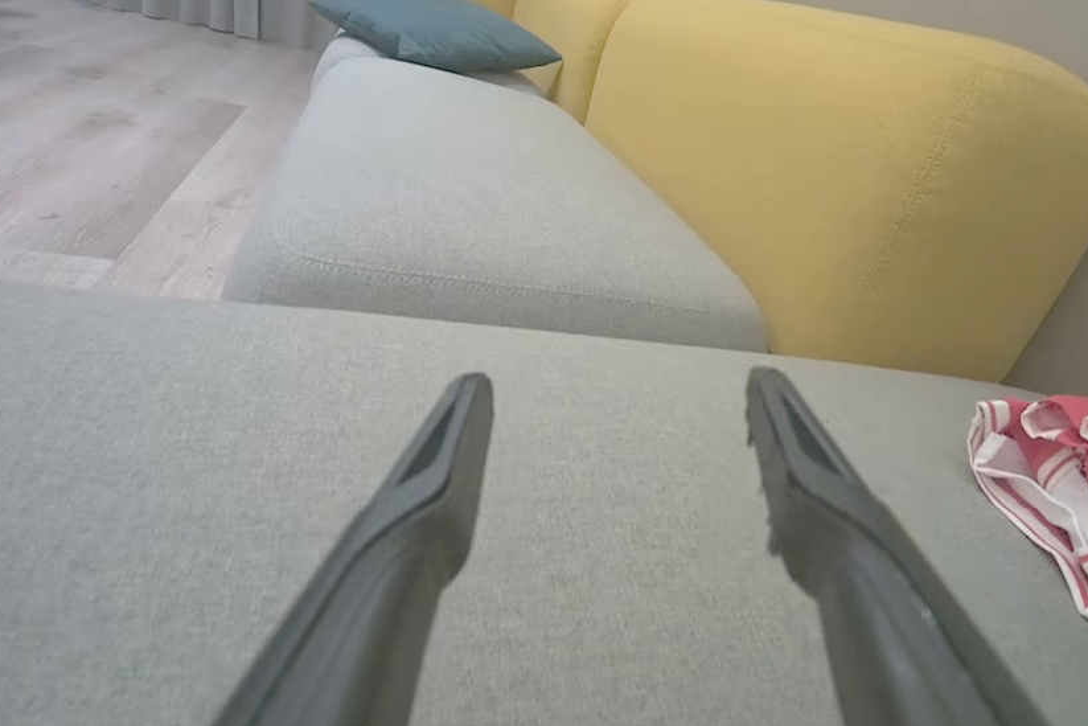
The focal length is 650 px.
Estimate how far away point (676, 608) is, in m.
0.265
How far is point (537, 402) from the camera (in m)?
0.375
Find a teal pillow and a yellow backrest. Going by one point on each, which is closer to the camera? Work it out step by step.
Teal pillow: at (447, 33), depth ≈ 155.9 cm
Yellow backrest: at (882, 156), depth ≈ 68.1 cm
Compare the depths: 68.1 < 155.9
Answer: yellow backrest
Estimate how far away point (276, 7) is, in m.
3.138
